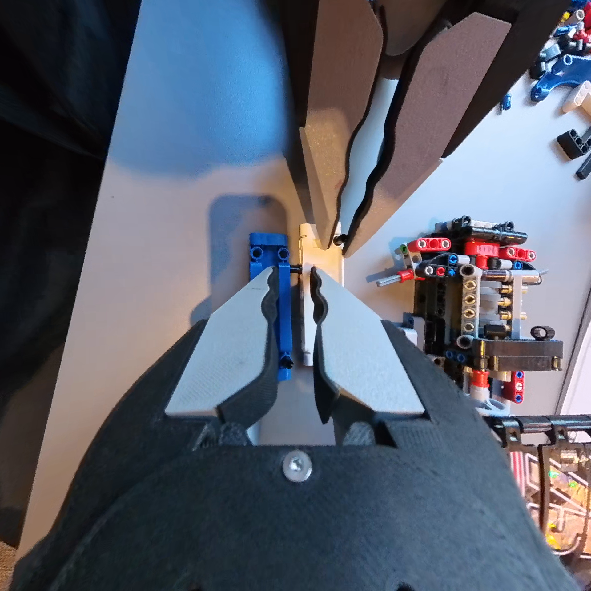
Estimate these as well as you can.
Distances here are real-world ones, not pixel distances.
Measure point [228, 88] to point [223, 192], straight line.
=> 0.064m
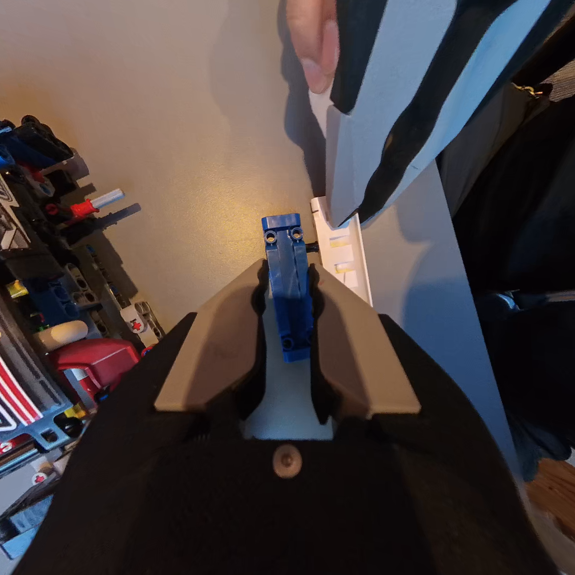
Measure the white panel at pixel [346, 264] to the blue panel at pixel [287, 280], straight line.
=> 0.041m
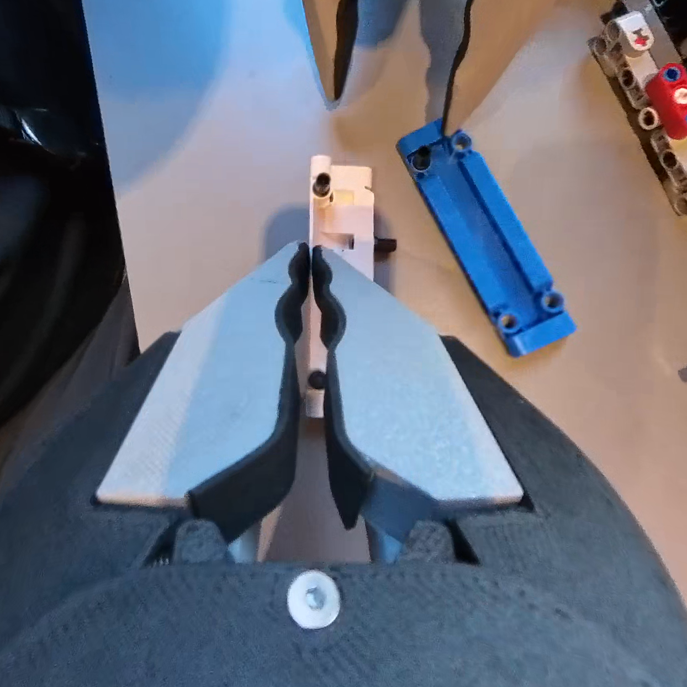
Measure point [494, 549] to point [9, 376], straight line.
=> 0.240m
